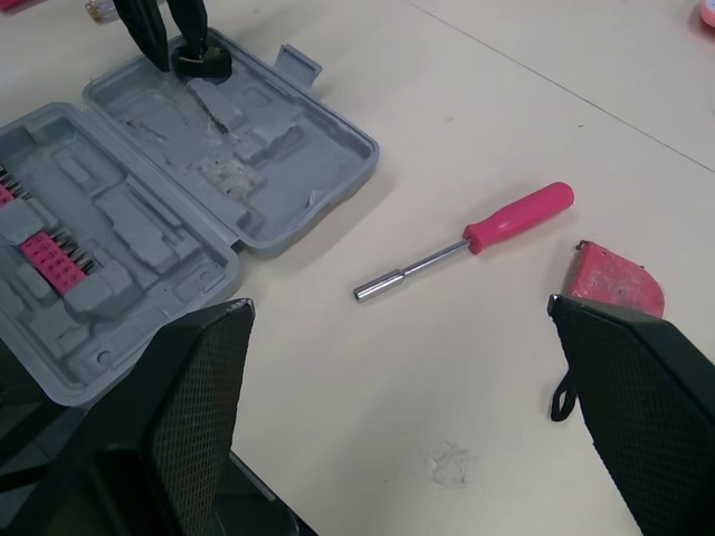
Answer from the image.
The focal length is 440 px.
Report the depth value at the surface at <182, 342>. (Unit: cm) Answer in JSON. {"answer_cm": 7.2}
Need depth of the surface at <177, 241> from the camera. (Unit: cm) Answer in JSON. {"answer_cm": 28.4}
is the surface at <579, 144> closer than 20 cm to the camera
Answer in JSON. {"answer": false}
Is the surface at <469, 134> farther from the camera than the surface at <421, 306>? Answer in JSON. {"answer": true}
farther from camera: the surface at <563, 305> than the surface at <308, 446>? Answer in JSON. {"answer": false}
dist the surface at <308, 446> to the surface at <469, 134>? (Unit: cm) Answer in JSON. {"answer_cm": 28.2}
